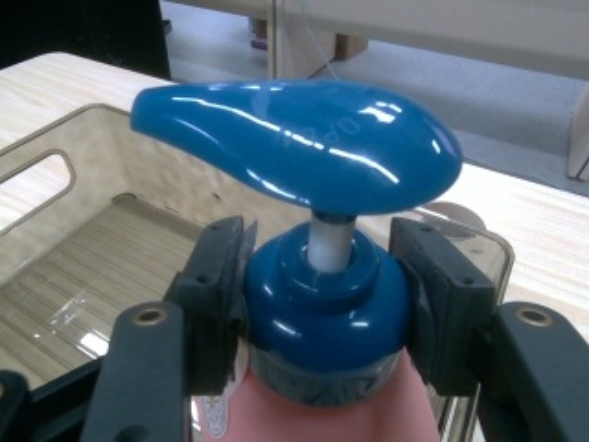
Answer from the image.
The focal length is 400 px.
Q: Do you see a pink pump bottle anywhere?
A: yes
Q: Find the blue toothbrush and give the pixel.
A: not visible
